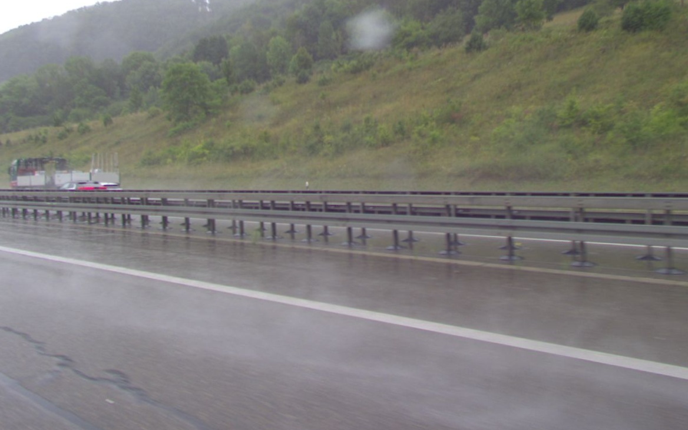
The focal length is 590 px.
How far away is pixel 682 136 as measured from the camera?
31.9 meters

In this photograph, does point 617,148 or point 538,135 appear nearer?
point 617,148

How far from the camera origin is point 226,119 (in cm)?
7560

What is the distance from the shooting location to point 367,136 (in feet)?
159

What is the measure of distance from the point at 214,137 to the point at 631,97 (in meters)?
47.8

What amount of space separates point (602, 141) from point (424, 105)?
21010mm

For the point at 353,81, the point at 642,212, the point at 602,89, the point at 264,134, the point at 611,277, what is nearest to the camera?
the point at 611,277

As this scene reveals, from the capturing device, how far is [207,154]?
6142 cm

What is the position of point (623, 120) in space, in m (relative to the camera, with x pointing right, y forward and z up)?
(17.74, 37.16, 5.86)

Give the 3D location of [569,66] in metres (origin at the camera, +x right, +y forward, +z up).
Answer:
(19.01, 49.09, 12.19)

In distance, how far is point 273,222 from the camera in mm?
14784

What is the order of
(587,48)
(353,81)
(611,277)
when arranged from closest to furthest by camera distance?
(611,277), (587,48), (353,81)

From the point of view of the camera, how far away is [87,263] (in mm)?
11218

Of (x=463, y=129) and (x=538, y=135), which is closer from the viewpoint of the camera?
(x=538, y=135)

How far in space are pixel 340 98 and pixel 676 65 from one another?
115 ft

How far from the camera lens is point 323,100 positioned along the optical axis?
223 ft

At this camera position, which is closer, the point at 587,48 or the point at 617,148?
the point at 617,148

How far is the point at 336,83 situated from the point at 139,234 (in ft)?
193

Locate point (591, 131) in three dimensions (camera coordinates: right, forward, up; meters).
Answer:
(15.65, 36.98, 5.13)

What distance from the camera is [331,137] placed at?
52.6 metres

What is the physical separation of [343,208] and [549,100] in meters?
33.7

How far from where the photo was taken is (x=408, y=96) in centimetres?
5750

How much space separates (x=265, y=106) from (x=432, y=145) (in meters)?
37.9
